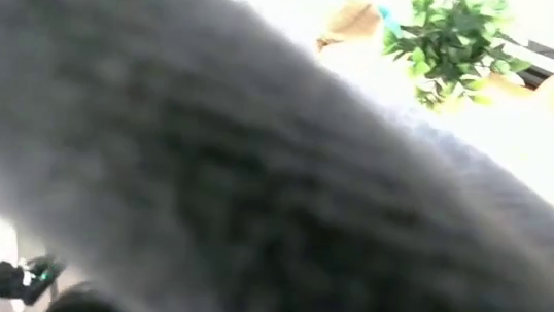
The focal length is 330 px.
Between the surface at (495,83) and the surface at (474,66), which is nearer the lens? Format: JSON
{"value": "surface at (474,66)"}
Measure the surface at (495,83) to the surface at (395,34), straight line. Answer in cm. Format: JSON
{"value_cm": 15.0}
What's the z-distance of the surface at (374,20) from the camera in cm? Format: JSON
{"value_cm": 53.5}
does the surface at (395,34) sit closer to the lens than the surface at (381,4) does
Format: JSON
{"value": true}
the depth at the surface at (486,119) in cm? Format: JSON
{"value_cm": 41.0}
